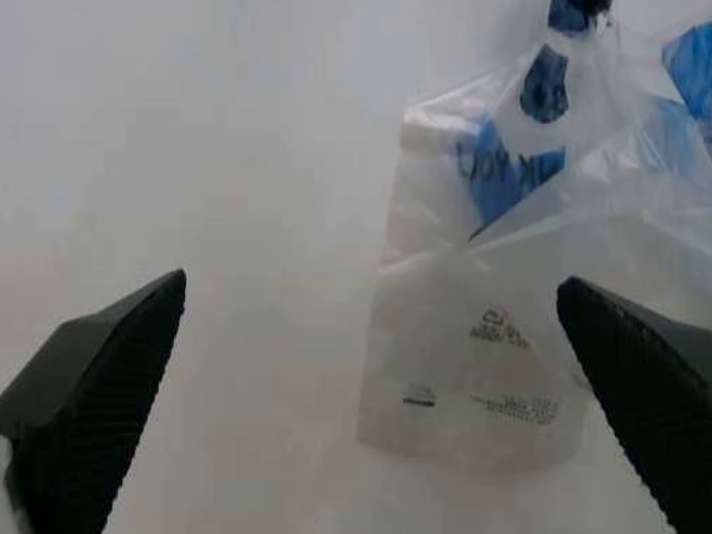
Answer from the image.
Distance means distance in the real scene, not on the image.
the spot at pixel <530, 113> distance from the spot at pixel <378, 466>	33.4 cm.
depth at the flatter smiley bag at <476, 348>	49.8 cm.
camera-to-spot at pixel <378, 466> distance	52.7 cm.
